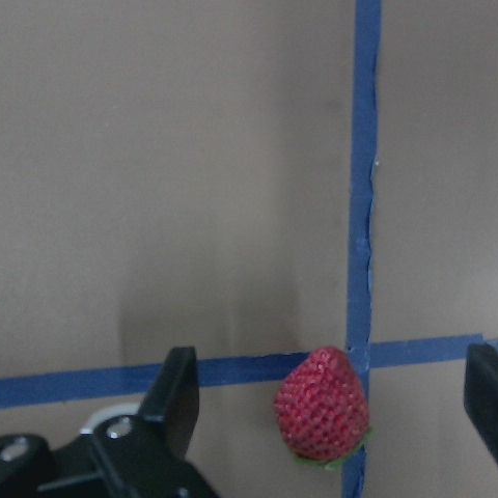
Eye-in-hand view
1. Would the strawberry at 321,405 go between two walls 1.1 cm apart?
no
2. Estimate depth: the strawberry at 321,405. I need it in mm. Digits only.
147
